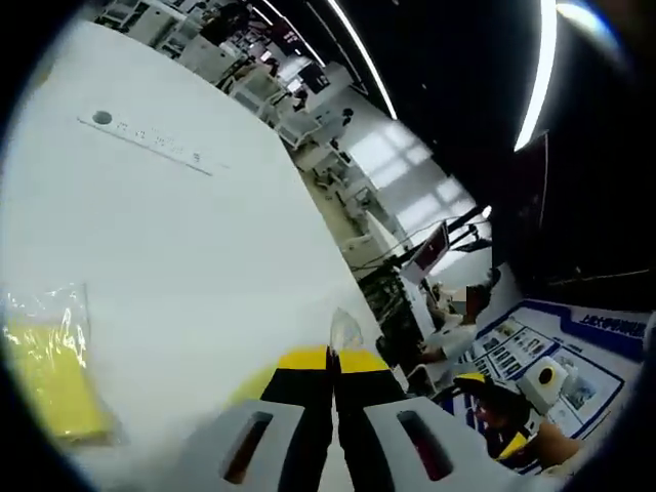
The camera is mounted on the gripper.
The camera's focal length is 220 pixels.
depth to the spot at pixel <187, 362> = 0.15 metres.
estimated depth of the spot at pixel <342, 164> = 4.53 metres.
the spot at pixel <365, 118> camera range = 5.09 metres.
